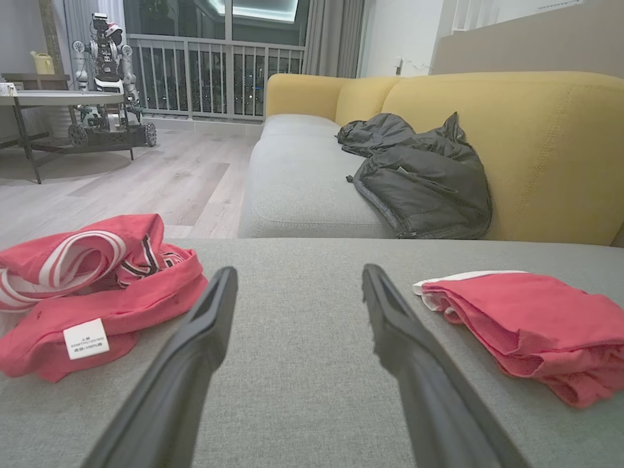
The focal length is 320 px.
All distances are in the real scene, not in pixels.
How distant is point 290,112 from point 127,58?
1.380 m

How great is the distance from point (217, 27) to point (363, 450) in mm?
4028

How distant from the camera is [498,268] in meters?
0.451

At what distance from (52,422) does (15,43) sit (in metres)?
3.380

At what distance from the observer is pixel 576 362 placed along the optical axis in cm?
24.6

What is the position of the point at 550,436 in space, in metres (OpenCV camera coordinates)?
(0.177, 0.150, 0.240)

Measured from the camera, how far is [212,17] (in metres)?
3.257

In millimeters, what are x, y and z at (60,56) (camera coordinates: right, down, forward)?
(-2156, -1525, 2508)

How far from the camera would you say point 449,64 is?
63.23 inches

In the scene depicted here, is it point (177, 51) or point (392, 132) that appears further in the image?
point (177, 51)

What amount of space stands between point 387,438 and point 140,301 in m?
0.228

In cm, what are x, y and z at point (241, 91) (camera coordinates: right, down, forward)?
(-80.4, -161.4, 354.4)

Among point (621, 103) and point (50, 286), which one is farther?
point (621, 103)

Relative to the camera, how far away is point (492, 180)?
2.549 feet

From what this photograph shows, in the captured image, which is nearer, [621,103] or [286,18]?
[621,103]

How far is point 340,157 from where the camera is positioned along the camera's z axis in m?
1.074

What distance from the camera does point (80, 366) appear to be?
249 mm

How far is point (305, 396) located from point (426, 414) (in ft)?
0.684

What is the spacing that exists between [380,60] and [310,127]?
50.41 inches

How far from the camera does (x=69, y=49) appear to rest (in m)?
2.633

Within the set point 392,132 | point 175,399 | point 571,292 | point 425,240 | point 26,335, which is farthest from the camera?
point 392,132

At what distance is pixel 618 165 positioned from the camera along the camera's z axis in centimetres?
66.2

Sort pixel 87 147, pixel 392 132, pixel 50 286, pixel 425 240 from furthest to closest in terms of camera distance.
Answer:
pixel 87 147 → pixel 392 132 → pixel 425 240 → pixel 50 286
